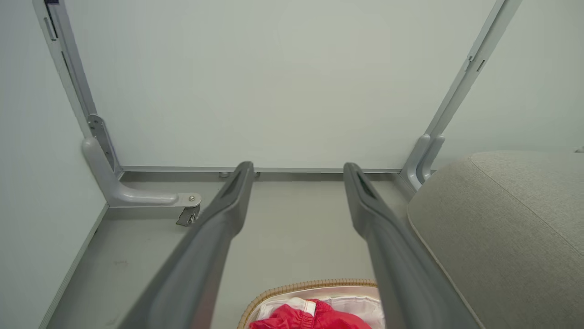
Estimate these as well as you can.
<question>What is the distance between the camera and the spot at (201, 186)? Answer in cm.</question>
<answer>71.6 centimetres</answer>
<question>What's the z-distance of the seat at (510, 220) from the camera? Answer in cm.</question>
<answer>37.6 centimetres</answer>
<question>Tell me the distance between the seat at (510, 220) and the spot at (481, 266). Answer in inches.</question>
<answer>4.1 inches</answer>
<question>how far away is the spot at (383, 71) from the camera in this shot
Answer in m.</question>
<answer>0.596 metres</answer>
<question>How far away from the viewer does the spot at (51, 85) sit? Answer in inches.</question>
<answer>13.1 inches</answer>
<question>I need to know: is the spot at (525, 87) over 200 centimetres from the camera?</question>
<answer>No</answer>
